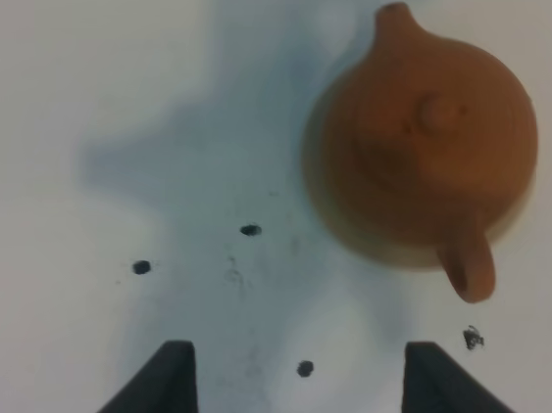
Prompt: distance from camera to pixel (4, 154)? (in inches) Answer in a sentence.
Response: Looking through the camera, pixel (4, 154) is about 12.3 inches away.

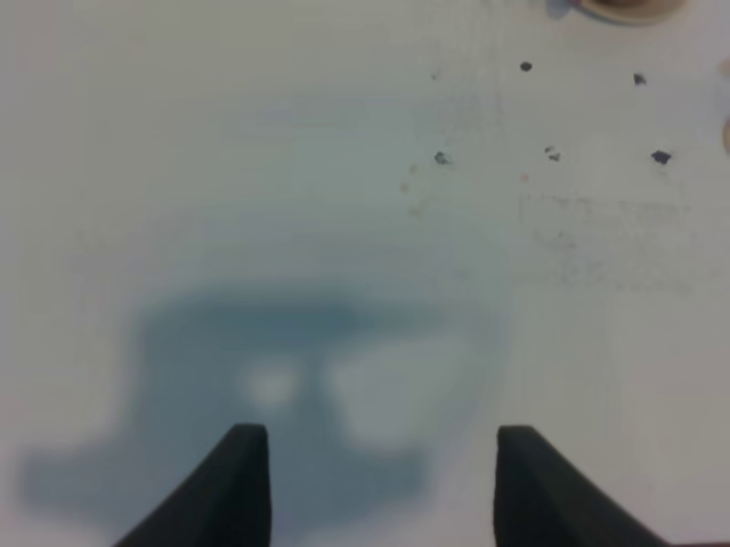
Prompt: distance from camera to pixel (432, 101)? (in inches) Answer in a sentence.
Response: Looking through the camera, pixel (432, 101) is about 16.4 inches away.

